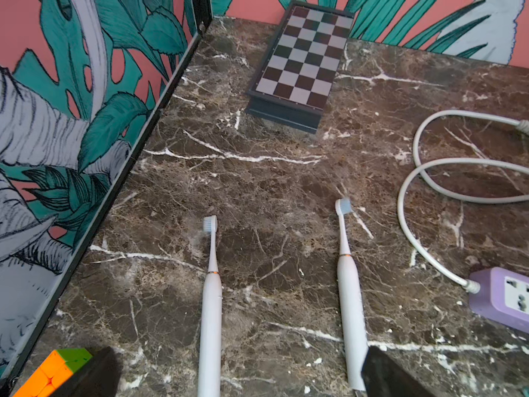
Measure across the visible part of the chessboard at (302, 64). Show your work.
Real span ≈ 12.2 cm
Opposite edges: (266, 52), (335, 75)
Span in the image = sqrt((335 - 266)^2 + (75 - 52)^2) = 73 px
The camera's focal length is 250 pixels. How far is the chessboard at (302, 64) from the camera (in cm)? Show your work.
Distance = focal length * real span / span in the image = 250 * 12.2 / 73 = 41.8 cm
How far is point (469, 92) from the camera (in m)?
0.432
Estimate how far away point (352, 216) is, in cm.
35.5
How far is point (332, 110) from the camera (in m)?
0.430
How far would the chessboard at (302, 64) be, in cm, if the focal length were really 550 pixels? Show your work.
Distance = focal length * real span / span in the image = 550 * 12.2 / 73 = 91.9 cm
